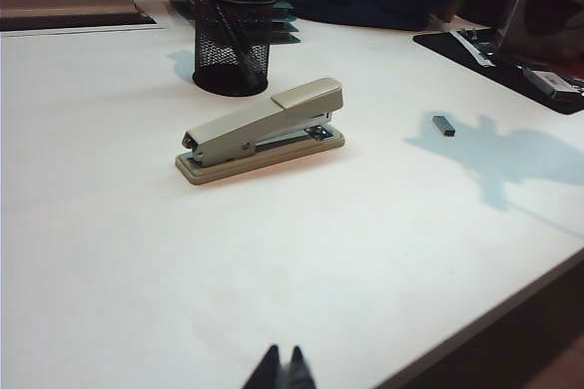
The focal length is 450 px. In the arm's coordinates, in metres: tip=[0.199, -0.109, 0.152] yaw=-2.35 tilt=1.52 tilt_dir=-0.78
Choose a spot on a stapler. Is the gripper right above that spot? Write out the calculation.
Stapler: at (262, 126)
Going straight down, the gripper lands: below the picture
Error right in the picture ~ -0.041 m
Error up in the picture ~ 0.282 m
Picture right, in the arm's axes = (cos(yaw), sin(yaw)) = (cos(-2.35), sin(-2.35)) = (-0.703, -0.711)
Picture up, in the arm's axes = (-sin(yaw), cos(yaw)) = (0.711, -0.703)
Move = error right * picture right + error up * picture up = -0.041 * (-0.703, -0.711) + 0.282 * (0.711, -0.703) = (0.229, -0.169) m
Target = tip + move = (0.199, -0.109) + (0.229, -0.169) = (0.428, -0.278) m
Length of the move = sqrt(0.229**2 + (-0.169)**2) = 0.285 m
Lined up (within 0.02 m)? 0.285 >= 0.02, so no
